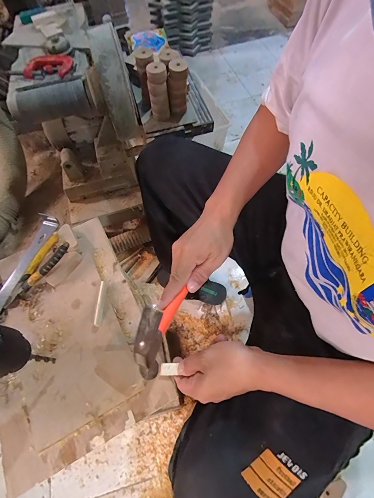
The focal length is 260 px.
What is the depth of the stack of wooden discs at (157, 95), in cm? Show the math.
Edge pixels: (155, 61), (160, 121)
Real span ≈ 12.6 cm
Span in pixels = √((160 - 155)² + (121 - 61)²) = 60 px
Distance = focal length · real span / span in pixels = 260 · 12.6 / 60 = 54.6 cm
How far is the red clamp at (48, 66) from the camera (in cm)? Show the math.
Edge pixels: (24, 67), (73, 67)
Real span ≈ 12.1 cm
Span in pixels = 73 - 24 = 49 px
Distance = focal length · real span / span in pixels = 260 · 12.1 / 49 = 64.2 cm
